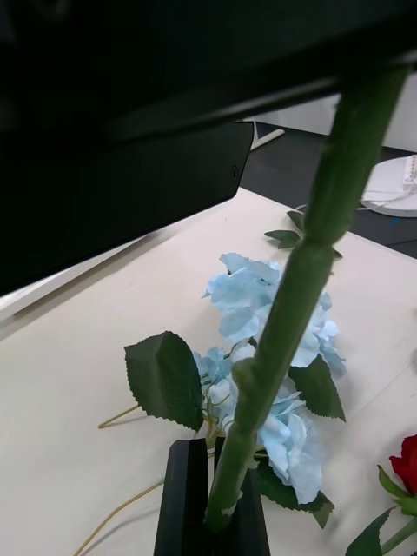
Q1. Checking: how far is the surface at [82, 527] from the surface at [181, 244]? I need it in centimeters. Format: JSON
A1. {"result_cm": 42.8}

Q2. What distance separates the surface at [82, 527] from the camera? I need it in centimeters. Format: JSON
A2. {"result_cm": 31.0}

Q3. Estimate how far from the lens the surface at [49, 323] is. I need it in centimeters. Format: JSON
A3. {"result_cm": 54.8}

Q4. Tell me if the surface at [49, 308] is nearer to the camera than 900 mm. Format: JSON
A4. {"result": true}

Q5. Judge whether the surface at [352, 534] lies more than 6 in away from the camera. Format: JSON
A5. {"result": true}

